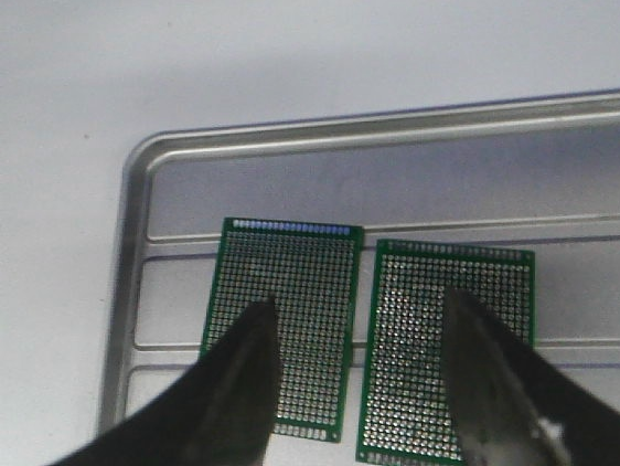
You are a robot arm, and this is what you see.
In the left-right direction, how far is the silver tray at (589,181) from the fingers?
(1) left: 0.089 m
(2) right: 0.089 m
(2)
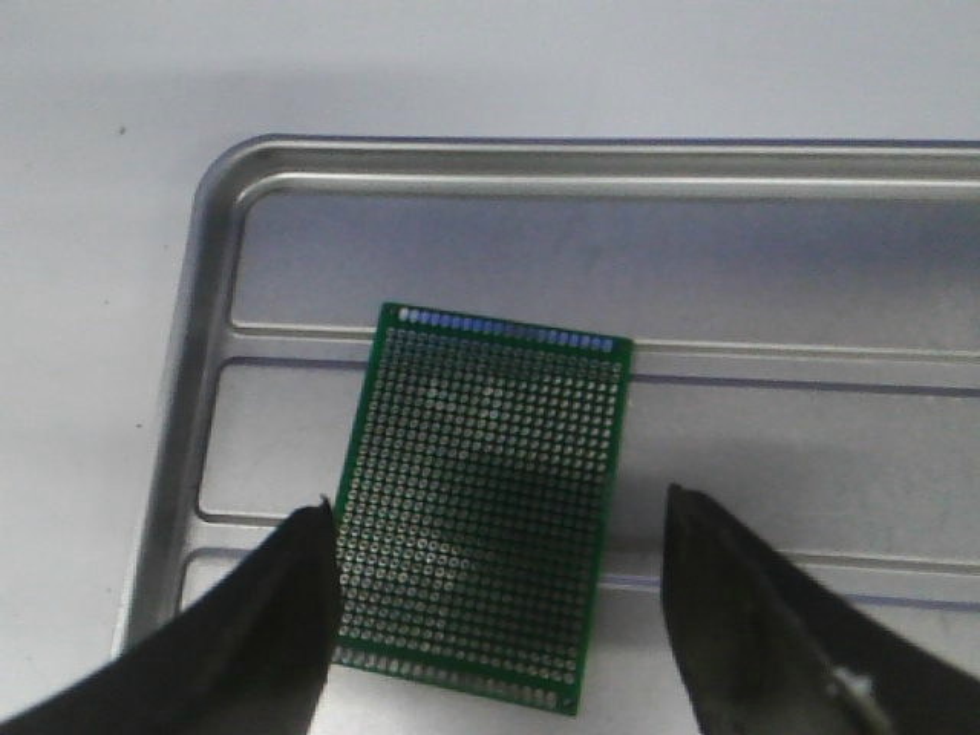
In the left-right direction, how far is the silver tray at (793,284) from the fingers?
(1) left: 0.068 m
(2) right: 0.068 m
(2)
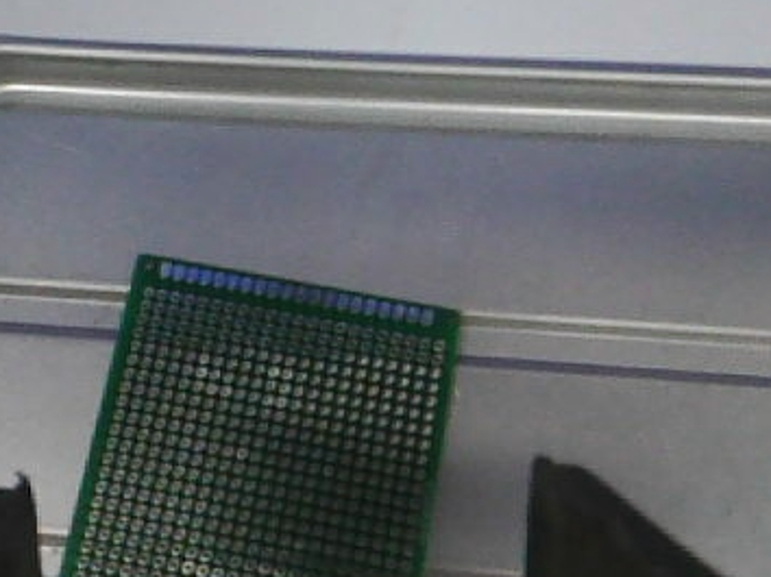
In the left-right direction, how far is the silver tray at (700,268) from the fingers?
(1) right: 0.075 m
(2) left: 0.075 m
(1)
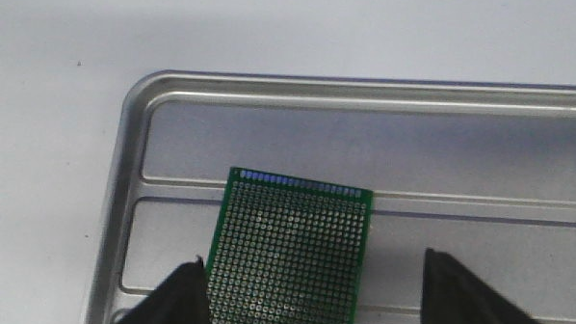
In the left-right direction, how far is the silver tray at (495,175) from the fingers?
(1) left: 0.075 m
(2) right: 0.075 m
(2)
